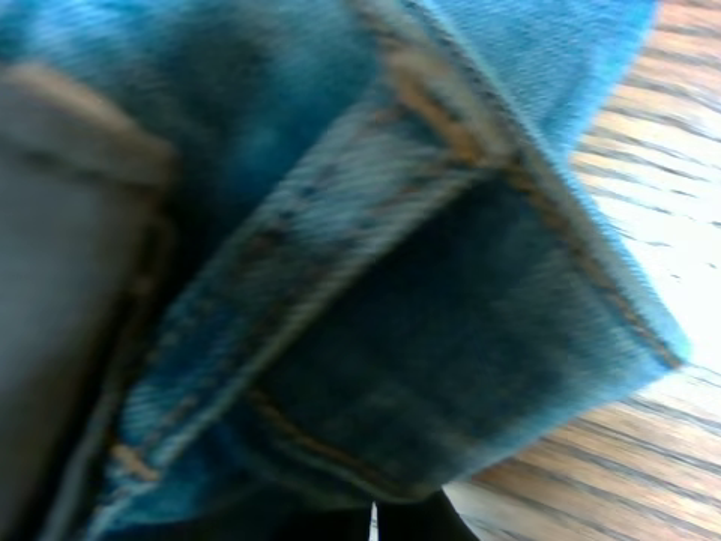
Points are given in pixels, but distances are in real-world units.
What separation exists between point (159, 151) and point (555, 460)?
10.2 centimetres

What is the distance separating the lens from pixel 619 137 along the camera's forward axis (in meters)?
0.092

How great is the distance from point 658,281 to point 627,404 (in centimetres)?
2.5

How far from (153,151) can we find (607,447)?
109mm

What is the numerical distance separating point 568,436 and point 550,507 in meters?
0.016

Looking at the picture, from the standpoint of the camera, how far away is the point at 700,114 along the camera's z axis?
88 mm

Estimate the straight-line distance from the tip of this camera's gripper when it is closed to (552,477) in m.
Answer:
0.038

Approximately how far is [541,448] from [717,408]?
0.034 m

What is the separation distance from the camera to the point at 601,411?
0.311 feet

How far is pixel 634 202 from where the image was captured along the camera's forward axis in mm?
92

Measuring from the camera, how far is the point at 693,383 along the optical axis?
0.297ft

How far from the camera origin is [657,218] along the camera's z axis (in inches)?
3.57

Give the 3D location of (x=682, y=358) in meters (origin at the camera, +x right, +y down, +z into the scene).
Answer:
(0.060, 0.016, 0.088)

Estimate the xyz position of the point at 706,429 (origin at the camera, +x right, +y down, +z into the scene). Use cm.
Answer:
(6.7, 3.0, 9.0)

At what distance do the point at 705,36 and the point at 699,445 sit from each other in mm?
77

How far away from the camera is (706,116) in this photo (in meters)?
0.088

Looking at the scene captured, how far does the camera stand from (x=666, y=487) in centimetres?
9.3

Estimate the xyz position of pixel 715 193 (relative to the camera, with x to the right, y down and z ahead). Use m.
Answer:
(0.066, -0.014, 0.088)

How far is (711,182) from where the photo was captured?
0.088m

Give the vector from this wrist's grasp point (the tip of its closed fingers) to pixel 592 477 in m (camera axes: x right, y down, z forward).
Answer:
(0.045, 0.008, 0.001)
